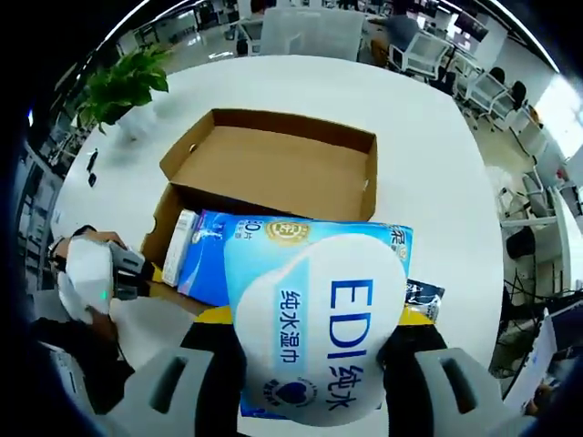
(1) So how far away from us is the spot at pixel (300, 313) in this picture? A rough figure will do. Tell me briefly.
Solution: 7 cm from the camera.
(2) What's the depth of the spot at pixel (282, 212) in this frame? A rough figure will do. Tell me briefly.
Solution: It's roughly 22 cm from the lens.
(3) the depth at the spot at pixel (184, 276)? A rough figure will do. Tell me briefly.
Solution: Roughly 22 cm from the viewpoint.
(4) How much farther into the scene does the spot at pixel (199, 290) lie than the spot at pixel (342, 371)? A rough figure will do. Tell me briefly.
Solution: Depth difference is 15 cm.
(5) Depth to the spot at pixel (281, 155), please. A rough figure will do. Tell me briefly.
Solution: About 27 cm from the camera.
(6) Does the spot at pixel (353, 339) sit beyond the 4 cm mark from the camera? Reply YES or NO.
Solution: YES
